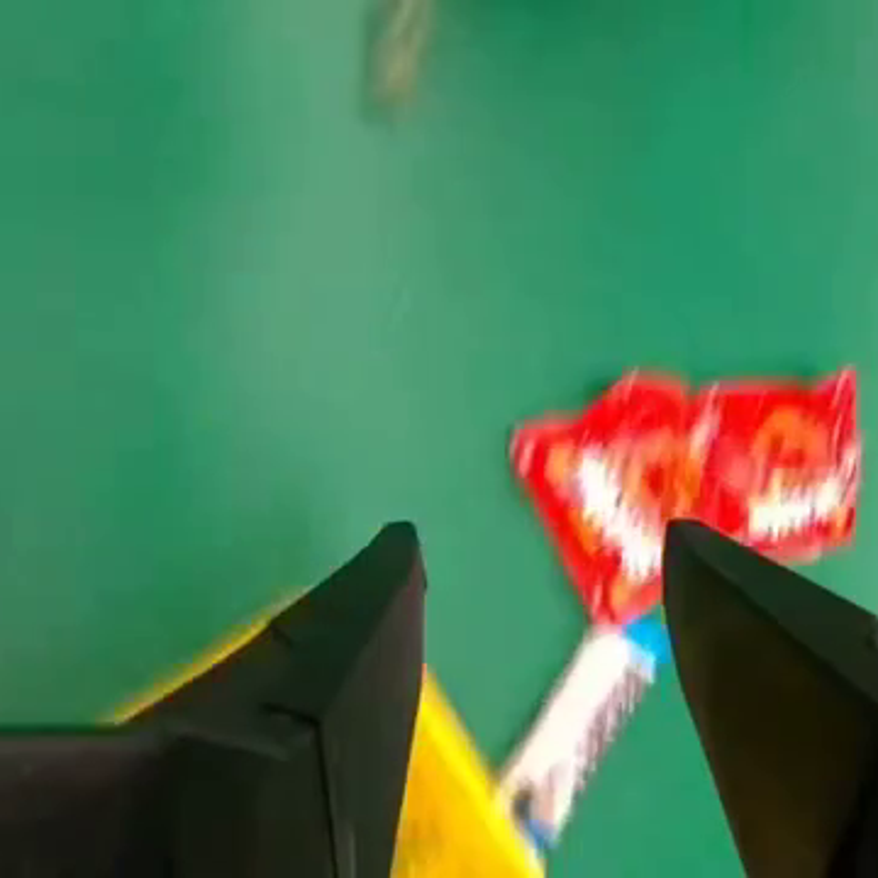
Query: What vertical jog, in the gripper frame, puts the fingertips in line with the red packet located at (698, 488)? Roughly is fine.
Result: Down 0.07 metres.
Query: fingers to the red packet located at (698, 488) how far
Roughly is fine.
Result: 0.20 metres.
